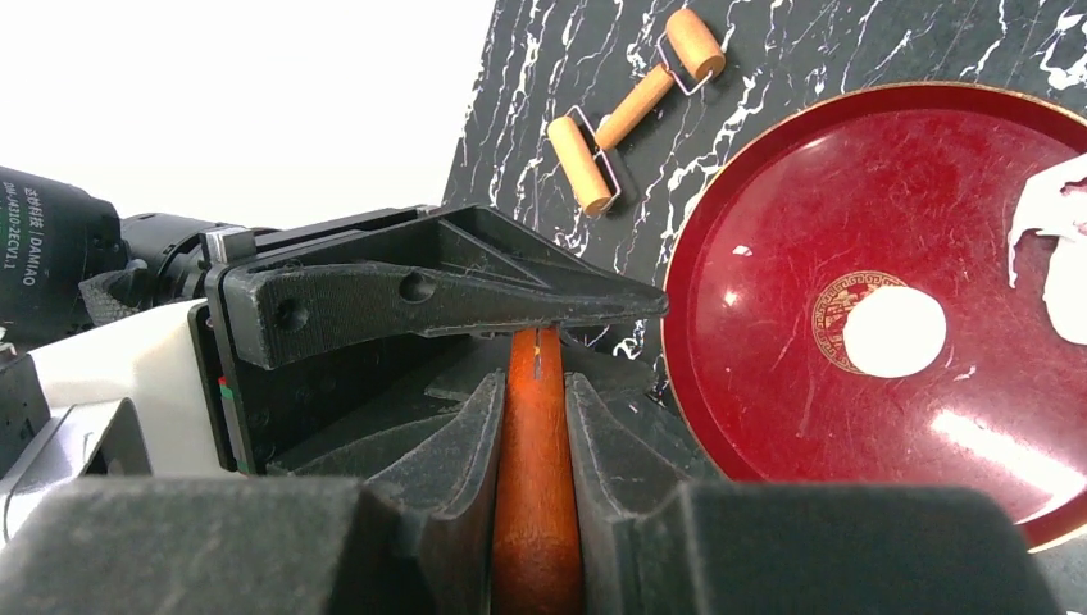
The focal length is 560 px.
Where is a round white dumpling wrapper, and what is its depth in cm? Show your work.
Location: (896, 320)
Edges: (894, 287), (894, 377)
Size in pixels = 377 − 287 = 90 px
Actual size ≈ 5.8 cm
Depth = focal length × actual size ÷ size in pixels = 560 × 5.8 ÷ 90 = 36.1 cm
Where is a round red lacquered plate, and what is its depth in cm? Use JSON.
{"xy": [858, 204], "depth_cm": 37.8}
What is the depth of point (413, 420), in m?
0.165
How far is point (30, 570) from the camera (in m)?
0.031
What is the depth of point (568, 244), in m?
0.587
